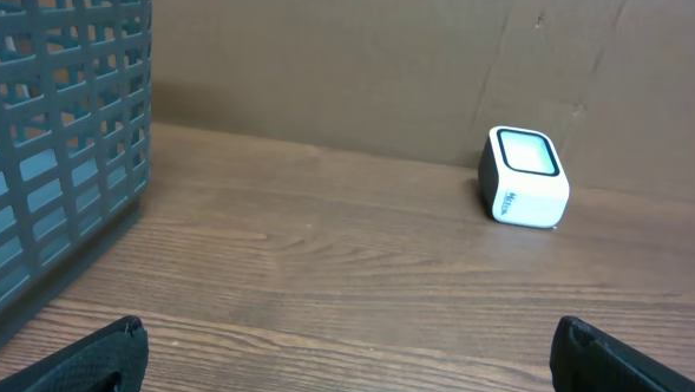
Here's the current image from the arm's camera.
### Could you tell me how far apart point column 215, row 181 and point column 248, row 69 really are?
approx 213 mm

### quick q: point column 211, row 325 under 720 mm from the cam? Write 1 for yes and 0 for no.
1

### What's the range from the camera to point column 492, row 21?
Close to 528 mm.

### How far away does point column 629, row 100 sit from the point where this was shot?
It's roughly 564 mm from the lens.

